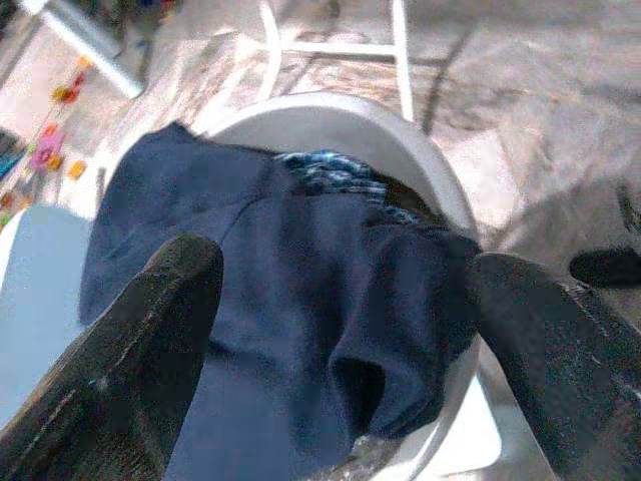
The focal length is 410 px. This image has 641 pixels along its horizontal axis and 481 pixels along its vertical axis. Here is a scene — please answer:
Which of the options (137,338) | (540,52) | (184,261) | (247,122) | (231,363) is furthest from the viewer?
(540,52)

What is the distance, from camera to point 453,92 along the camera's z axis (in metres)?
0.968

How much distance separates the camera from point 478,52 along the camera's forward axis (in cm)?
97.8

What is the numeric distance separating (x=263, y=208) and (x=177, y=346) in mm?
162

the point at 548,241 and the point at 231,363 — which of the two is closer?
the point at 231,363

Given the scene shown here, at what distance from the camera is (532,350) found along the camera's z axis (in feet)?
0.244

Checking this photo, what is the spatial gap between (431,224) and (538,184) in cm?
63.6

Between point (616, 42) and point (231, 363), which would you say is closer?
point (231, 363)

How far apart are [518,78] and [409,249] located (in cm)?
90.9

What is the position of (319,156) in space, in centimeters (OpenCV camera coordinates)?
(-0.2, -7.9, 37.6)

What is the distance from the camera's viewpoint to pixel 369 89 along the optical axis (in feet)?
3.600

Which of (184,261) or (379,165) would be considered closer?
(184,261)

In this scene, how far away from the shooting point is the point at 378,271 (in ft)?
0.569

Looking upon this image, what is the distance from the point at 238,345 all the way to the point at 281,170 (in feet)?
0.490

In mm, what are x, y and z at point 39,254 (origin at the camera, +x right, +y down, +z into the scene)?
(-282, 12, 400)

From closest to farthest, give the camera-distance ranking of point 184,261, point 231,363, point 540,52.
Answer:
point 184,261, point 231,363, point 540,52

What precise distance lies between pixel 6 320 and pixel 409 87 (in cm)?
85.1

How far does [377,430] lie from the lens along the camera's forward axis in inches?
6.74

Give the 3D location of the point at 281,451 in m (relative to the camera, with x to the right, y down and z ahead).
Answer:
(-0.019, 0.099, 0.189)

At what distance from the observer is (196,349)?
0.086 metres

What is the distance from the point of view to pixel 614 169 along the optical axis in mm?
737

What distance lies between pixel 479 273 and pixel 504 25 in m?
1.104

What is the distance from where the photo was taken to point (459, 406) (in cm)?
21.1
